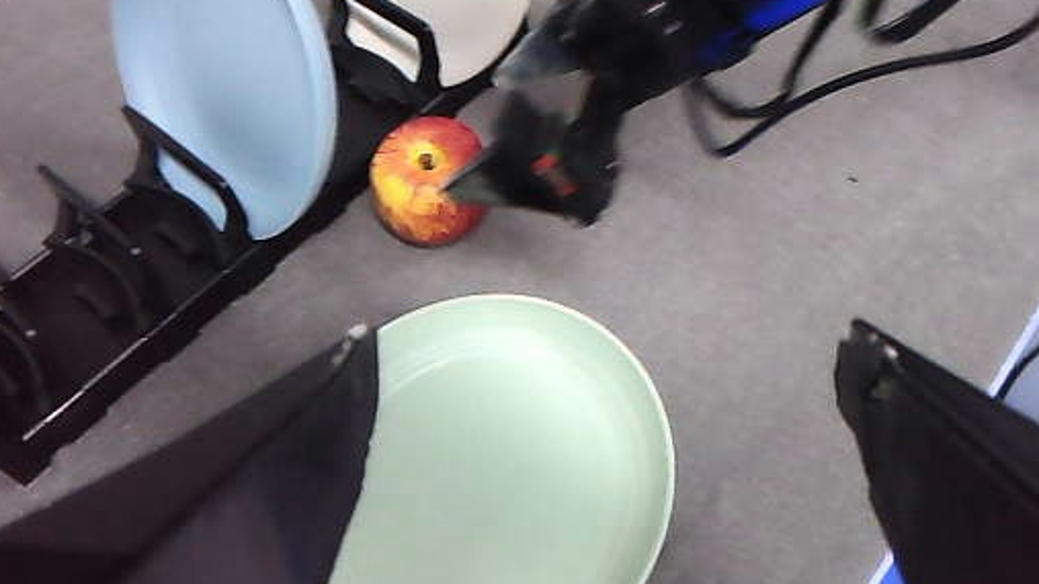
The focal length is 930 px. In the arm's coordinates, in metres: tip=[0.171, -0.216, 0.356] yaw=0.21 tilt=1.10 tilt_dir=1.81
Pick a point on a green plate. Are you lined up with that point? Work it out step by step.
Green plate: pixel (507, 529)
Where the gripper would land if it went straight down: below the image
Gap right in the image ≈ -0.077 m
Gap up in the image ≈ 0.108 m
Image right, in the arm's axes = (cos(yaw), sin(yaw)) = (cos(0.21), sin(0.21)) = (0.978, 0.208)
Image up, in the arm's axes = (-sin(yaw), cos(yaw)) = (-0.208, 0.978)
Move = gap right · image right + gap up · image up = -0.077 · (0.978, 0.208) + 0.108 · (-0.208, 0.978) = (-0.098, 0.090) m
Goal = tip + move = (0.171, -0.216) + (-0.098, 0.090) = (0.073, -0.126) m
Length of the move = √((-0.098)² + 0.090²) = 0.133 m
Lined up (within 0.02 m)? 0.133 ≥ 0.02, so no
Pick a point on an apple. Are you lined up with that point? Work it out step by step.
Apple: pixel (421, 154)
Where the gripper would land if it went straight down: below the image
Gap right in the image ≈ -0.130 m
Gap up in the image ≈ 0.302 m
Image right, in the arm's axes = (cos(yaw), sin(yaw)) = (cos(0.21), sin(0.21)) = (0.978, 0.208)
Image up, in the arm's axes = (-sin(yaw), cos(yaw)) = (-0.208, 0.978)
Move = gap right · image right + gap up · image up = -0.130 · (0.978, 0.208) + 0.302 · (-0.208, 0.978) = (-0.190, 0.268) m
Goal = tip + move = (0.171, -0.216) + (-0.190, 0.268) = (-0.019, 0.052) m
Length of the move = √((-0.190)² + 0.268²) = 0.329 m
Lined up (within 0.02 m)? 0.329 ≥ 0.02, so no
